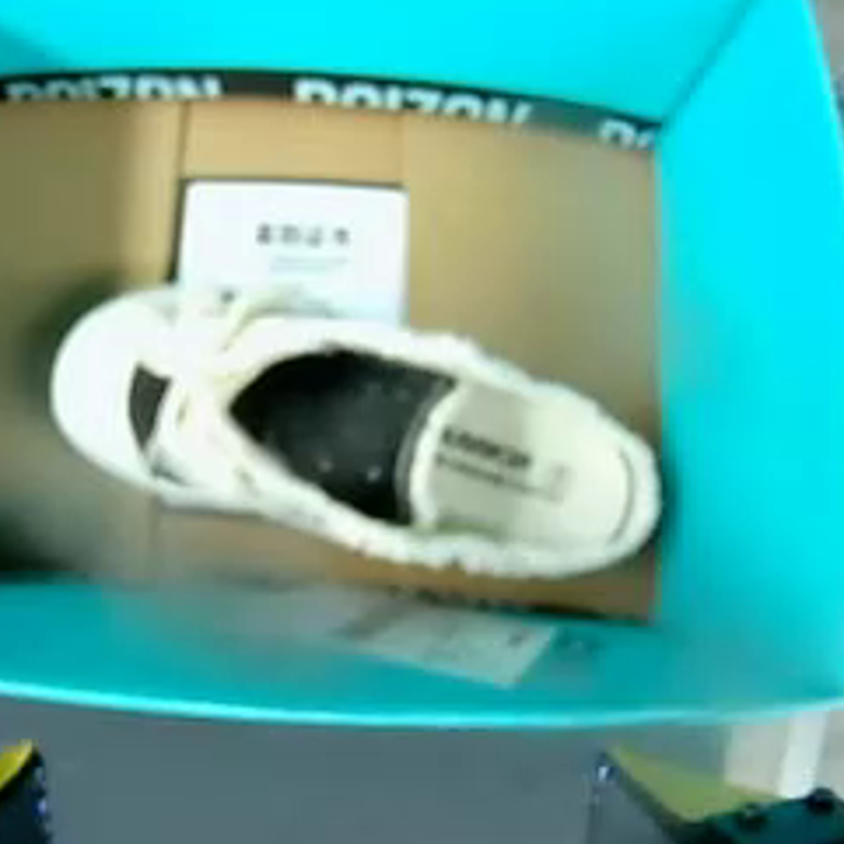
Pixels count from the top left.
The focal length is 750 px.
From the image, the width of the shoe is estimated at 7.2 cm.
Of the pair the shoe and the white card seen at (330, 243), the one farther out is the white card.
